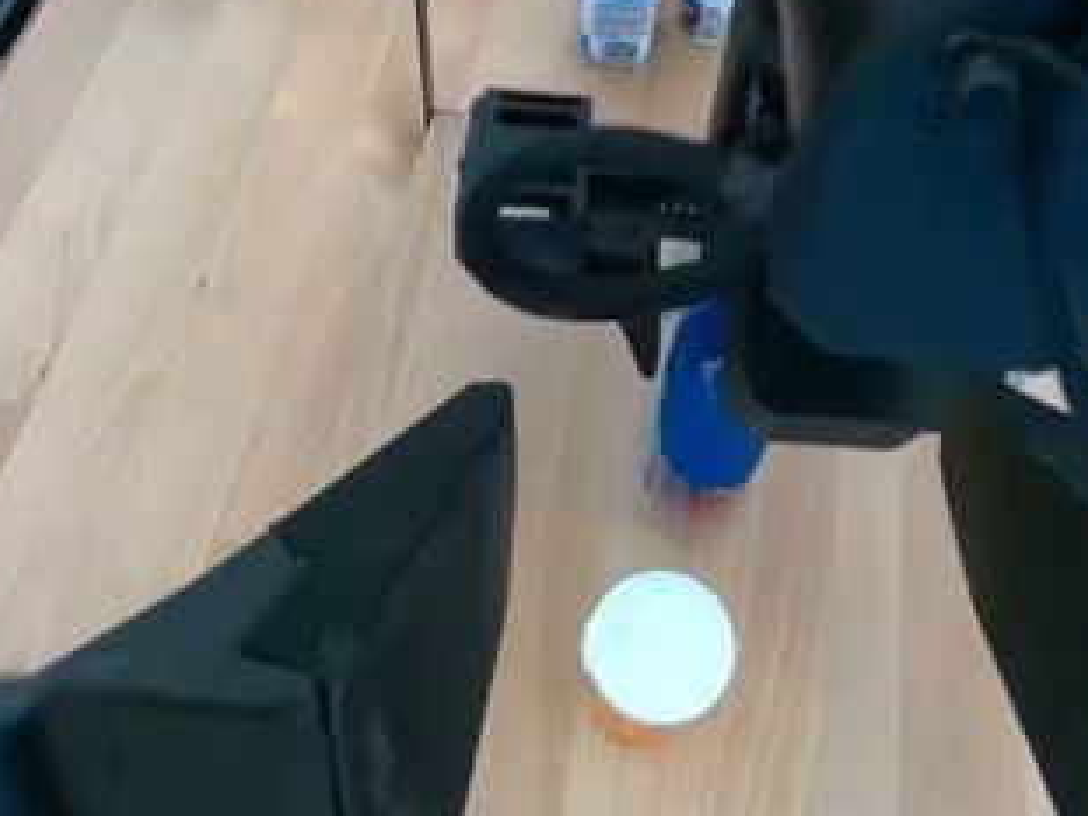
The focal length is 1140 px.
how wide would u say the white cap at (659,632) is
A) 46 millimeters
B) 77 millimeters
A)
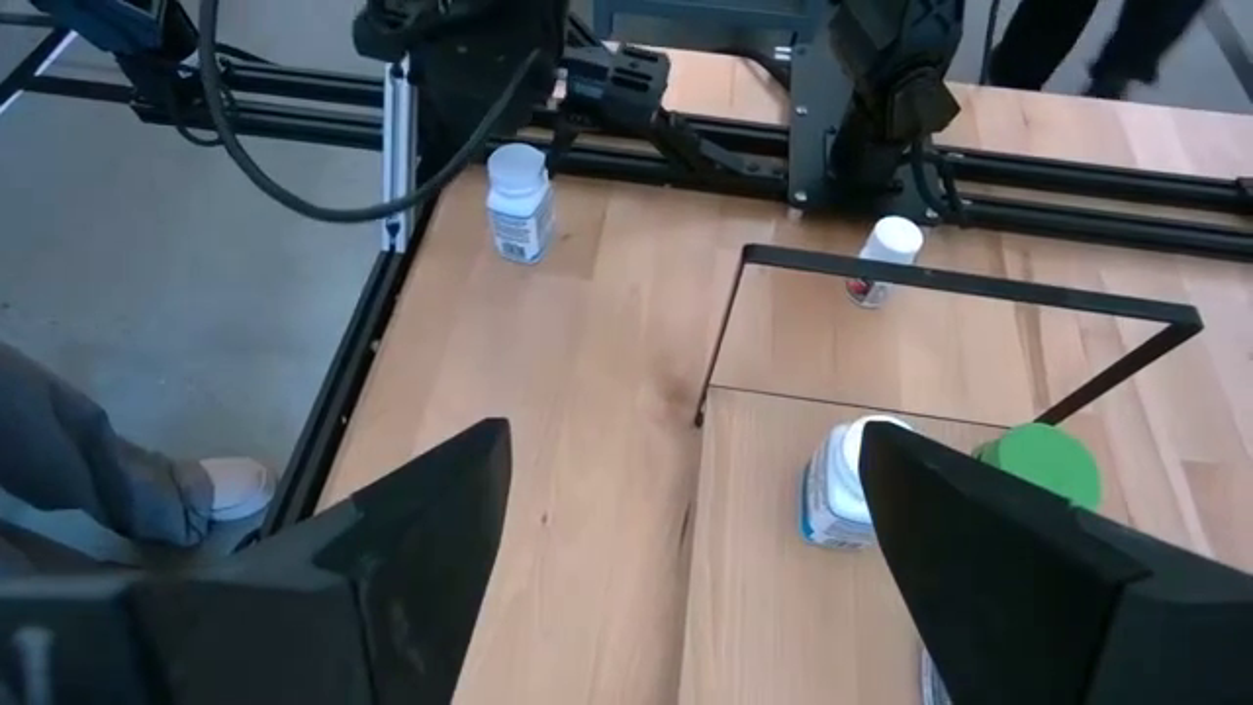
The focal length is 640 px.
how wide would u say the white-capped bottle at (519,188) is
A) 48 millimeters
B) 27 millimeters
A)
